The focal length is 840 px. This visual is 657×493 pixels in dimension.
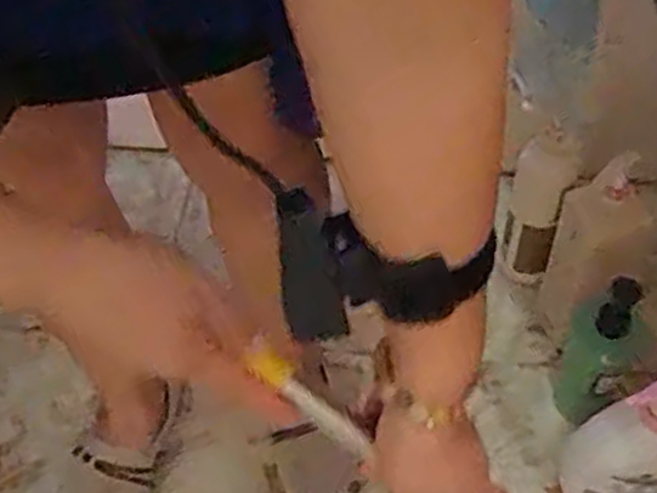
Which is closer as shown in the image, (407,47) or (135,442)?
(407,47)

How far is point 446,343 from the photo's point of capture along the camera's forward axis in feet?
1.306

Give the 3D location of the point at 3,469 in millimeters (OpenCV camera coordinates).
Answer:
(-343, 236, 915)

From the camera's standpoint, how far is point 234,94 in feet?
2.017

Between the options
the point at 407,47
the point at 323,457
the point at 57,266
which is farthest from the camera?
the point at 323,457

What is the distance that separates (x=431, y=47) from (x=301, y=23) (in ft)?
0.210

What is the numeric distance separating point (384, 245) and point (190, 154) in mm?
281

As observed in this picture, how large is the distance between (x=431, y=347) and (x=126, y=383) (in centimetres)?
56.1

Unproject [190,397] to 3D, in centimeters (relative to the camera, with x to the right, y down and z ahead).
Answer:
(-14.6, 16.0, 90.1)

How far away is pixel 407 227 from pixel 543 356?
619 millimetres

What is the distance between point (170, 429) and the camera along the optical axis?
890 millimetres

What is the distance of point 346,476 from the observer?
33.72 inches

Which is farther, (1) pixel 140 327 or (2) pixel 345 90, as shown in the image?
(1) pixel 140 327

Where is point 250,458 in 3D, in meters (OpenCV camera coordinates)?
(-0.080, 0.220, 0.881)

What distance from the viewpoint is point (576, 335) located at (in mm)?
907

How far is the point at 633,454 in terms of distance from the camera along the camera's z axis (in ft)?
2.567

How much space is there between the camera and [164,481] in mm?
876

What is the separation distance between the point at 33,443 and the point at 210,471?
198 millimetres

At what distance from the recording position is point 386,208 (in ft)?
1.188

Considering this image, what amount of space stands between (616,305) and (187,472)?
46.4 centimetres

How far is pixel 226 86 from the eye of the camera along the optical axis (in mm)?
615

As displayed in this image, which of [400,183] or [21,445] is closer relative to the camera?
[400,183]

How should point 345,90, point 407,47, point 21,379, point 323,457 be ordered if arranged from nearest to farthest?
point 407,47 < point 345,90 < point 323,457 < point 21,379
